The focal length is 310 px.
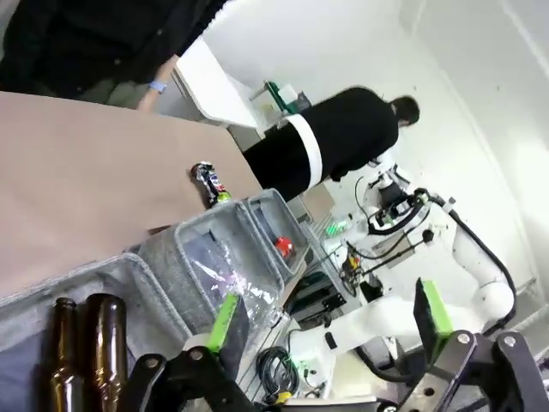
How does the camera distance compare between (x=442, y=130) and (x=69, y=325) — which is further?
(x=442, y=130)

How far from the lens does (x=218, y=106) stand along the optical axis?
1.22 m

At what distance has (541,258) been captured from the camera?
253.3 centimetres

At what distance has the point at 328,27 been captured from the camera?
2570 mm

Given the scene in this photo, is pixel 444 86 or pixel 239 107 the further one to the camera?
pixel 444 86

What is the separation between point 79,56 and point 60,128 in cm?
17.5

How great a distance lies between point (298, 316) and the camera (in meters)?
2.06

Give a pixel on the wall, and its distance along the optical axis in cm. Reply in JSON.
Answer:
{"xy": [480, 103], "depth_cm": 259.9}

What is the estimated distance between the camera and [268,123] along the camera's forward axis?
213.6cm

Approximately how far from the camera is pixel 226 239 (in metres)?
0.67

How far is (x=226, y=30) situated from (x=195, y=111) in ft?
4.86

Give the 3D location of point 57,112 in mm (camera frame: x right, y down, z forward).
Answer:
(-376, -169, 426)

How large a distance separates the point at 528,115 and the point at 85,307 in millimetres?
3372

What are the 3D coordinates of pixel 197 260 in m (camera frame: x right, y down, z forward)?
(-0.146, 0.094, 0.572)

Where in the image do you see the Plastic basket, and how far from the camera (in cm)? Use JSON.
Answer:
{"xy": [167, 252], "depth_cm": 40.0}

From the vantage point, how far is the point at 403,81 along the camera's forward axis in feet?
9.71

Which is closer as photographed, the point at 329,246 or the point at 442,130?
the point at 329,246

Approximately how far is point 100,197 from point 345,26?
3024 mm

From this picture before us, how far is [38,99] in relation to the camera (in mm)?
391
